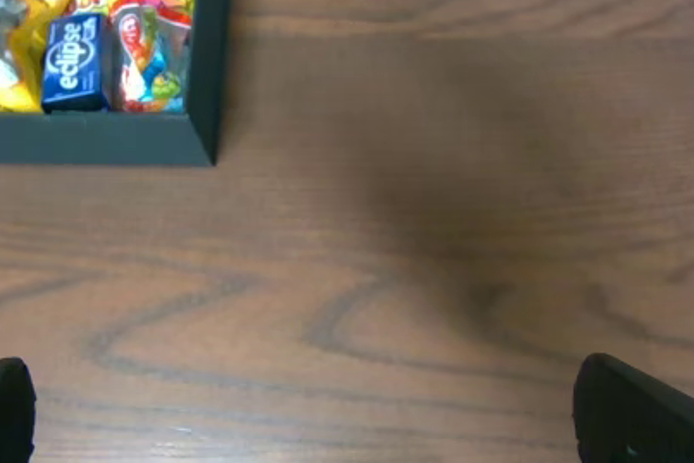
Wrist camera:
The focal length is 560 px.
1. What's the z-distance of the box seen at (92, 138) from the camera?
0.342m
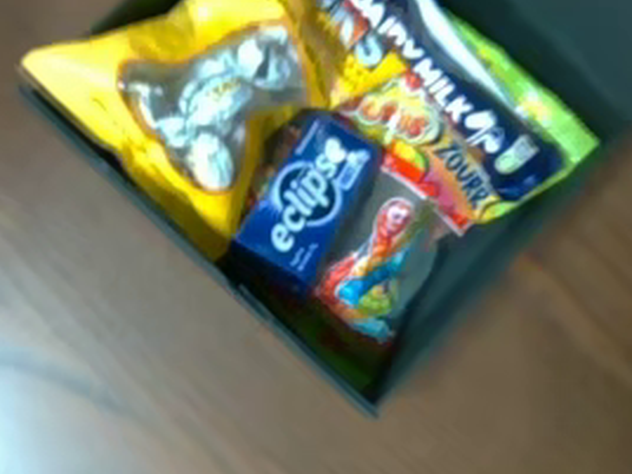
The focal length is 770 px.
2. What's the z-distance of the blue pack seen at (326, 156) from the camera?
0.350m
